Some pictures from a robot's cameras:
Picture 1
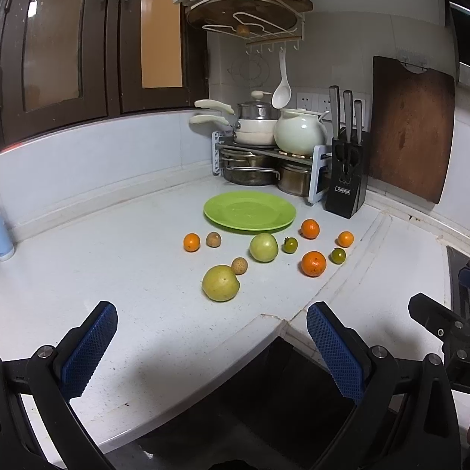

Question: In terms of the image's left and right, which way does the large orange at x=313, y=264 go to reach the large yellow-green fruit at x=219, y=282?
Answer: Left.

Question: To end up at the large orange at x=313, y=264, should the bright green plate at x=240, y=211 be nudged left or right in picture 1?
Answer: Right.

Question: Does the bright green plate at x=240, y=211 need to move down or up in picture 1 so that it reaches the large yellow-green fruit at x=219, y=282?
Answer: Down.

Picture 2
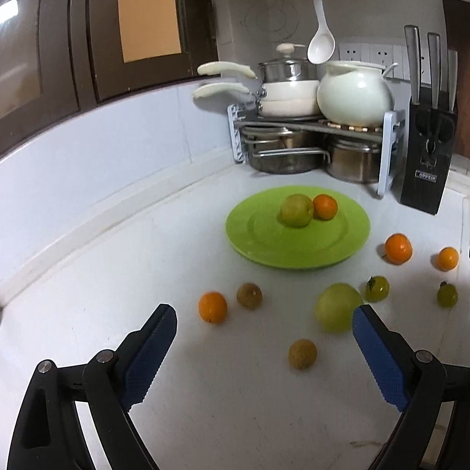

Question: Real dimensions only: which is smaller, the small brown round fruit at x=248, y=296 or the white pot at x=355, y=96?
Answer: The small brown round fruit.

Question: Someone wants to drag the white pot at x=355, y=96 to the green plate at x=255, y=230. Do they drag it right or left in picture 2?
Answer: Left.

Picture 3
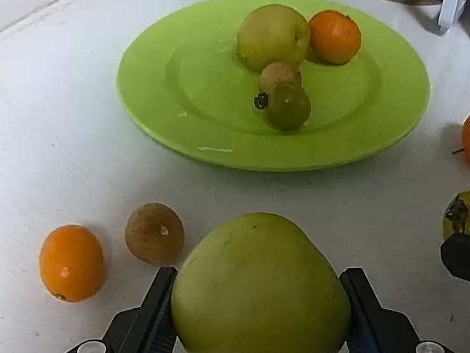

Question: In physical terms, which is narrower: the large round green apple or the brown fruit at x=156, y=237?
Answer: The brown fruit.

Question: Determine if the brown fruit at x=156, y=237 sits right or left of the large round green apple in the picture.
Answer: Left.

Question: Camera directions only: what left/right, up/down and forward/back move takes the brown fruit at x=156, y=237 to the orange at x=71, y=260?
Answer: 3.6 cm left, 0.9 cm down and 1.4 cm back.

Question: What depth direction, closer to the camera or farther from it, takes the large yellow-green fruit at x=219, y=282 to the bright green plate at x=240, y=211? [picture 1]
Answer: Farther.

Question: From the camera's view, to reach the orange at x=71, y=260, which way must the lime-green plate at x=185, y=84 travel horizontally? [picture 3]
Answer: Left.

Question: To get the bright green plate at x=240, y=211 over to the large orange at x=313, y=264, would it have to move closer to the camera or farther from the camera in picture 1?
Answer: Closer.

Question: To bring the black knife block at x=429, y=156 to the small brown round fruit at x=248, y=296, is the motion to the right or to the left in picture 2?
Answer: Left.

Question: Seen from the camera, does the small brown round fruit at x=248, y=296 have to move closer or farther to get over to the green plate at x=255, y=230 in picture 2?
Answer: Farther.

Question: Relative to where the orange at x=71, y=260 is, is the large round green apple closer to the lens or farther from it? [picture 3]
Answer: Closer.

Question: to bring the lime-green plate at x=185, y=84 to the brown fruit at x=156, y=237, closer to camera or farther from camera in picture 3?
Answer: Closer.

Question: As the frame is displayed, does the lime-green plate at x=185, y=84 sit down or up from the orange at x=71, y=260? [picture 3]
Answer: Up.

